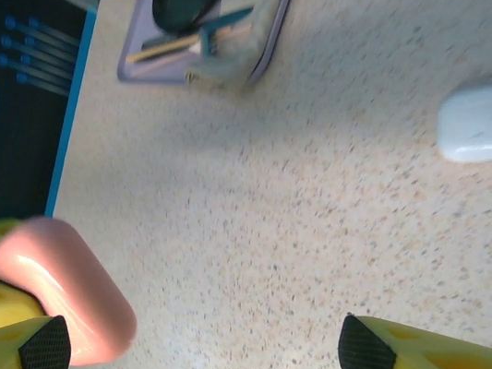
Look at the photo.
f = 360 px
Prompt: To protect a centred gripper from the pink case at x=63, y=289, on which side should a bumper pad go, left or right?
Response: Left.

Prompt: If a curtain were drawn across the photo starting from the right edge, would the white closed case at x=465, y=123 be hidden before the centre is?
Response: Yes.

